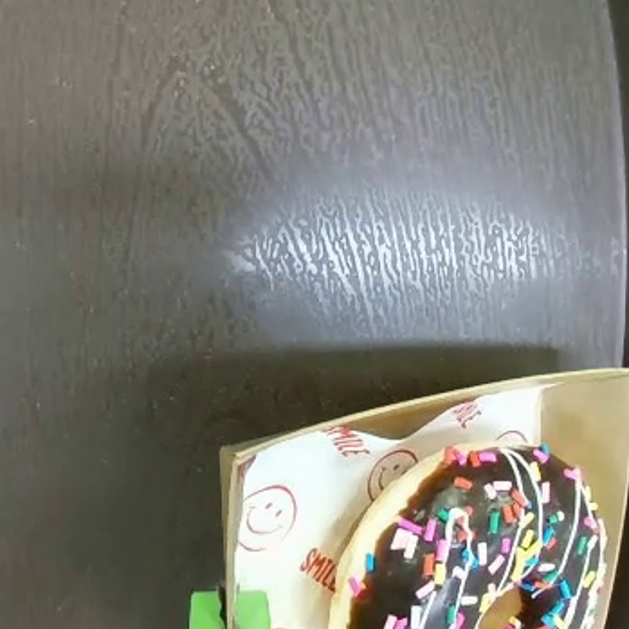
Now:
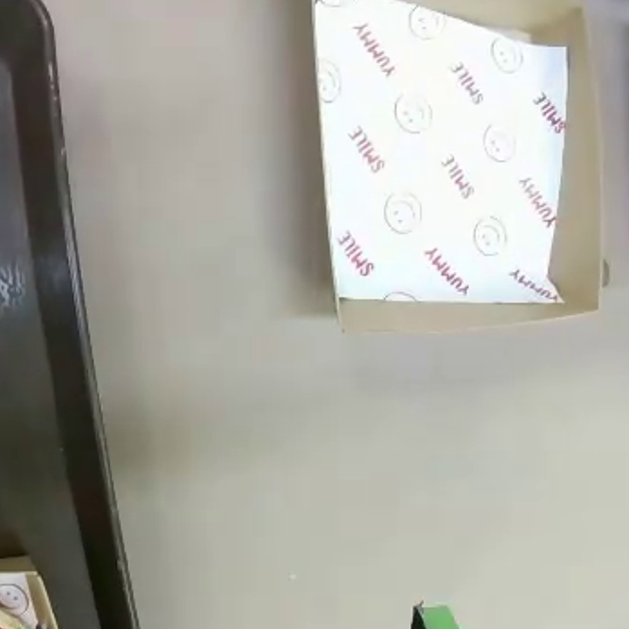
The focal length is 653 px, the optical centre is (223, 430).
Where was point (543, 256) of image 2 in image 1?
out of view
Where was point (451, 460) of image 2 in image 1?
out of view
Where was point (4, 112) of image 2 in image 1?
out of view
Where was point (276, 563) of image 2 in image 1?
out of view
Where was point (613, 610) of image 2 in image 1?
out of view
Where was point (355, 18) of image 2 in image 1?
out of view
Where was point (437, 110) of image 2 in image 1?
out of view
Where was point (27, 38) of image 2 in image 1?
out of view
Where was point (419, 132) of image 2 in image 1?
out of view
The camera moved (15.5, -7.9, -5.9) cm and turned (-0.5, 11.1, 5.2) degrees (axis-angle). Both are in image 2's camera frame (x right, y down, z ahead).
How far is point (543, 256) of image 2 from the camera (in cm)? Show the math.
In image 1: out of view, so can't triangulate
Depth ≈ 27.5 cm
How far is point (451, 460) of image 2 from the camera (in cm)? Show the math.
In image 1: out of view, so can't triangulate
Depth ≈ 30.1 cm
